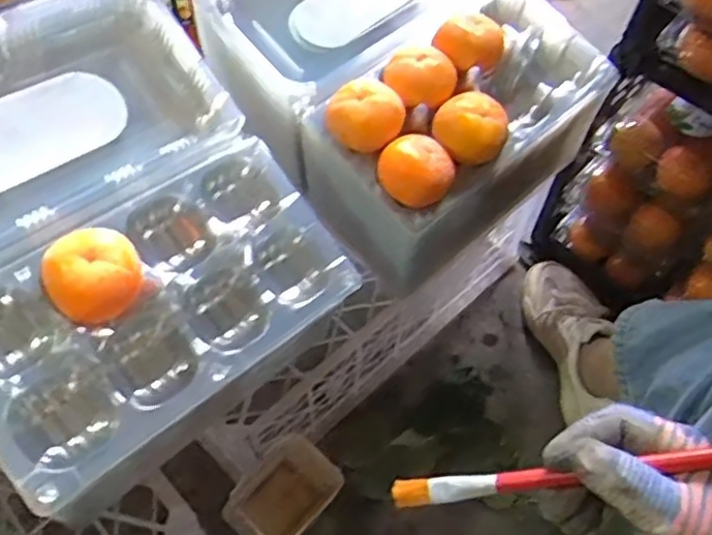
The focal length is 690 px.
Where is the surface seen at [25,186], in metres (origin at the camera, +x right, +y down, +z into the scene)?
(-0.233, -0.057, 0.507)

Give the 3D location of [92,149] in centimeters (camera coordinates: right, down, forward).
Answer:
(-19.3, -8.7, 52.4)

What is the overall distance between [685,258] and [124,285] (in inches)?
23.49

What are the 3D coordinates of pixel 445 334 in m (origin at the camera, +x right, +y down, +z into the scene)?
(0.110, 0.082, 0.840)

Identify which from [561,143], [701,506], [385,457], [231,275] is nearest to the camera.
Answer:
[701,506]

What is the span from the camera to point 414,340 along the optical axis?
2.657ft

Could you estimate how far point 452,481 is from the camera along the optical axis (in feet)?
1.25

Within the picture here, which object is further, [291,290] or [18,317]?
[291,290]

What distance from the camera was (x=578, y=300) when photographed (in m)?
0.80

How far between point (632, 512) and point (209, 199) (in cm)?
35.8

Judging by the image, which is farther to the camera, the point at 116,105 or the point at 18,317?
the point at 116,105

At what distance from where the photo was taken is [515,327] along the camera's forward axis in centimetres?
86.5

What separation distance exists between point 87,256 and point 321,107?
0.739ft

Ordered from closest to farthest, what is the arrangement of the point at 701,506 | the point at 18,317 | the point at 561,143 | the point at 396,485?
1. the point at 701,506
2. the point at 396,485
3. the point at 18,317
4. the point at 561,143

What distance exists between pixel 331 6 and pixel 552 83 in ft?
0.70

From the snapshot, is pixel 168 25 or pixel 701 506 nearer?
pixel 701 506

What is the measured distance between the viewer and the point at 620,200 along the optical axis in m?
0.75

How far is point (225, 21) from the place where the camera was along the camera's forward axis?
0.61 m

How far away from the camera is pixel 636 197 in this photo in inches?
29.10

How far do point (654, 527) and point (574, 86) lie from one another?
0.41 m

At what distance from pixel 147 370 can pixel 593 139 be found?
54.1 centimetres

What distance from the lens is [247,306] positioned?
1.684ft

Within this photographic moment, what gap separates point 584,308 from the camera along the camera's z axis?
782 millimetres
